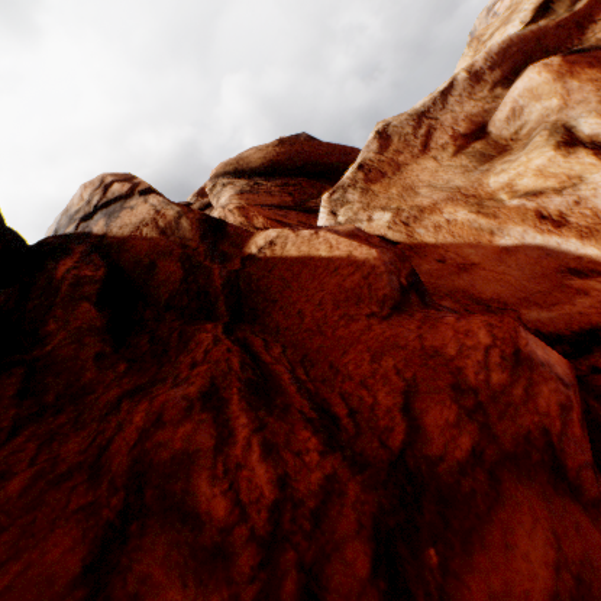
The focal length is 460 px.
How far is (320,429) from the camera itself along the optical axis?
3.40m

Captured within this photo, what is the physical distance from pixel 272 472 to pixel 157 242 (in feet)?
13.5

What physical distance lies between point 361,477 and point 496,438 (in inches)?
48.1

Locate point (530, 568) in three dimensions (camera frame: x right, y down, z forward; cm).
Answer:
(144, 170, 307)

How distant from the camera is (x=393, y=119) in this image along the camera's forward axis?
402 inches

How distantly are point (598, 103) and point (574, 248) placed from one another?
2.71 metres

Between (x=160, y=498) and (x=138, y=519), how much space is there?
0.70 feet

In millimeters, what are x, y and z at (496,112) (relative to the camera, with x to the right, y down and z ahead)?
(3647, -3565, 9381)

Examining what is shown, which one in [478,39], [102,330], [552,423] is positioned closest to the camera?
[552,423]

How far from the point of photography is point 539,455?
372cm

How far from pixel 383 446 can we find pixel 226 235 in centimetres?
415

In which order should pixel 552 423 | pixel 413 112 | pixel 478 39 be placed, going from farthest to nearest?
pixel 478 39, pixel 413 112, pixel 552 423

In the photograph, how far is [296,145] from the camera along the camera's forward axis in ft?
56.3

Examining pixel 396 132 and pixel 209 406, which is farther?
pixel 396 132

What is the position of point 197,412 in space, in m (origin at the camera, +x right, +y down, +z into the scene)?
(-0.75, 0.80, 3.25)

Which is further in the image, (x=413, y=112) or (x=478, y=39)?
(x=478, y=39)

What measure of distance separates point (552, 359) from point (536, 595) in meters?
2.07

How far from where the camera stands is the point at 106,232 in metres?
6.82

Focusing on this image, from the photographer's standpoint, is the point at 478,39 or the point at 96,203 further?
the point at 478,39

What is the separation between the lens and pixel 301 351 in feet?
14.8

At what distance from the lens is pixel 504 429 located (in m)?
3.74

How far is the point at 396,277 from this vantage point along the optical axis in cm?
523

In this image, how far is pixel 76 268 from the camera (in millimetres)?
5245
